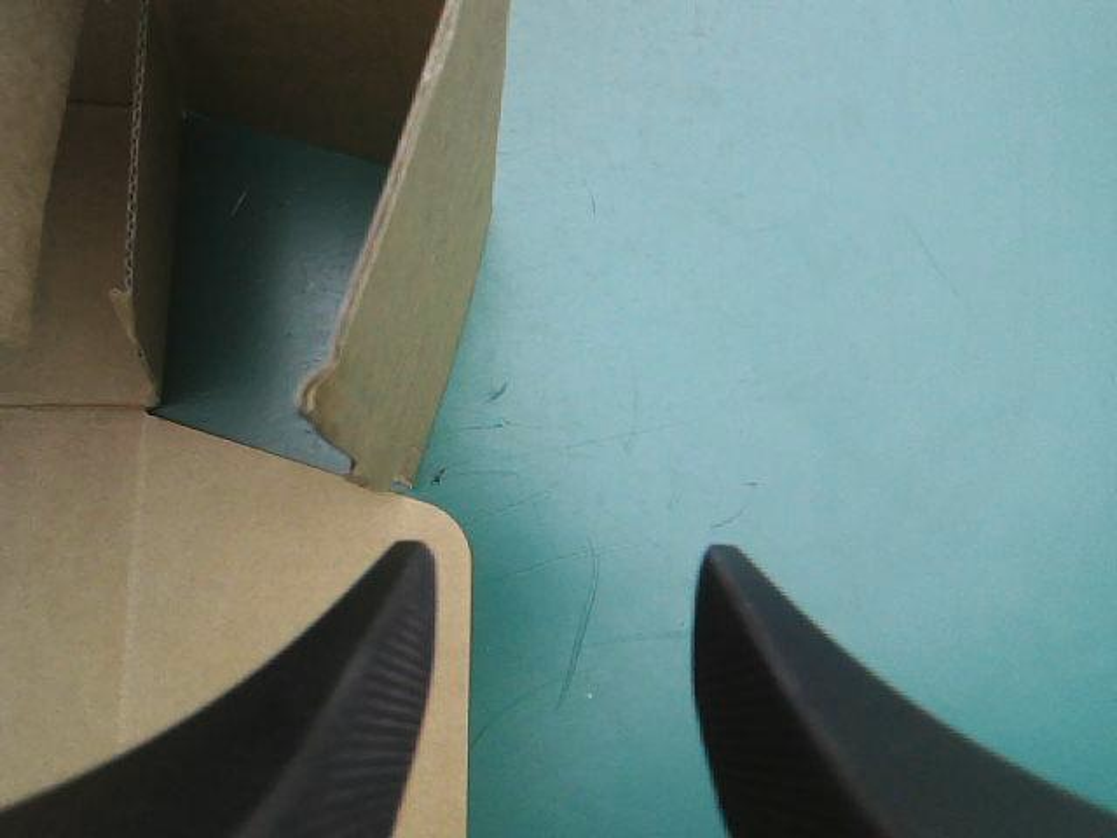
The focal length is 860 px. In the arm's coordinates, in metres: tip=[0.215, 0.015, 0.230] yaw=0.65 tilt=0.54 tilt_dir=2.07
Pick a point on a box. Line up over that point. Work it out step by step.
Box: pixel (145, 524)
Where the gripper would land: (513, 563)
Offset right in the picture ~ -0.108 m
Offset up in the picture ~ 0.010 m
Picture right, in the arm's axes = (cos(yaw), sin(yaw)) = (cos(0.65), sin(0.65)) = (0.796, 0.605)
Picture up, in the arm's axes = (-sin(yaw), cos(yaw)) = (-0.605, 0.796)
Move = offset right * picture right + offset up * picture up = -0.108 * (0.796, 0.605) + 0.010 * (-0.605, 0.796) = (-0.092, -0.057) m
New position = tip + move = (0.215, 0.015) + (-0.092, -0.057) = (0.123, -0.042) m
Distance to move = sqrt((-0.092)**2 + (-0.057)**2) = 0.108 m
Already lined up (within 0.02 m)? 0.108 >= 0.02, so no
